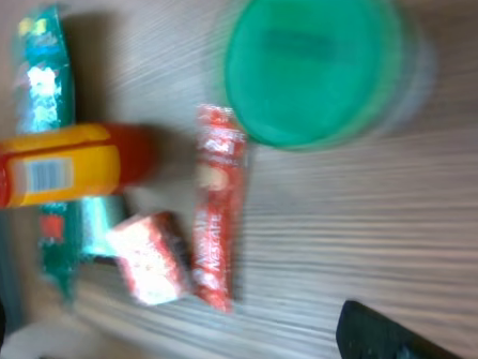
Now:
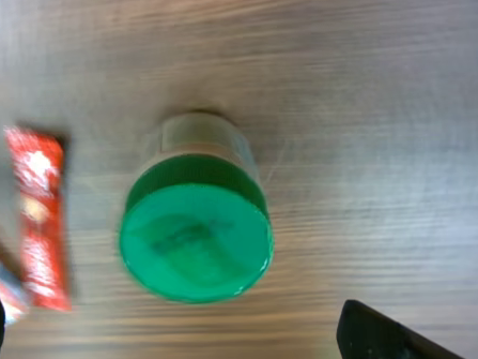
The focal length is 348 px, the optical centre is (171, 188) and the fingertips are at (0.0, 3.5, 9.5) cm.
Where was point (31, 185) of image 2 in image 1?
[217, 154]
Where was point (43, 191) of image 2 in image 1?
[226, 158]
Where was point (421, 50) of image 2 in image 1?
out of view
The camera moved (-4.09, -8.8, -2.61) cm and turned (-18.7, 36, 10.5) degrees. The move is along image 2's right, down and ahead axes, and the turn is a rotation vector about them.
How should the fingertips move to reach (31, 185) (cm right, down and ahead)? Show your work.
Match in image 1: (217, 154)
Lens distortion: small
Without the rotation = (217, 154) rotated by (18.7, -36, -10.5) degrees = (-49, 27)
Parallax in y = 27 - 185 = -158 px
Pixels from centre = 27 - 188 = -161 px
Depth = (focal length * move down - pixels from centre * move ahead) / parallax = (348 * (-8.8) - (-161) * (-2.61)) / (-158) = (-3062.4 - 420.21) / (-158) = -3482.61 / (-158) = 22.0 cm
Right of the camera = (x - centre x) * depth / focal length = (31 - 171) * 22.0 / 348 = -8.9 cm
Down from the camera = (y - centre y) * depth / focal length = (185 - 188) * 22.0 / 348 = -0.2 cm
Offset = (right, down, depth) - fingertips = (-8.9, -0.2, 22.0) - (0.0, 3.5, 9.5) = (-8.9, -3.7, 12.5) cm
Would closing now pinch that exact spot? no
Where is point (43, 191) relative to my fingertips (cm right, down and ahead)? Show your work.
Match in image 1: (226, 158)
Lens distortion: small
Without the rotation = (226, 158) rotated by (18.7, -36, -10.5) degrees = (-35, 32)
Parallax in y = 32 - 191 = -159 px
Pixels from centre = 32 - 188 = -156 px
Depth = (focal length * move down - pixels from centre * move ahead) / parallax = (348 * (-8.8) - (-156) * (-2.61)) / (-159) = (-3062.4 - 407.16) / (-159) = -3469.56 / (-159) = 21.8 cm
Right of the camera = (x - centre x) * depth / focal length = (43 - 171) * 21.8 / 348 = -8.0 cm
Down from the camera = (y - centre y) * depth / focal length = (191 - 188) * 21.8 / 348 = 0.2 cm
Offset = (right, down, depth) - fingertips = (-8.0, 0.2, 21.8) - (0.0, 3.5, 9.5) = (-8.0, -3.3, 12.3) cm
Would closing now pinch that exact spot? no
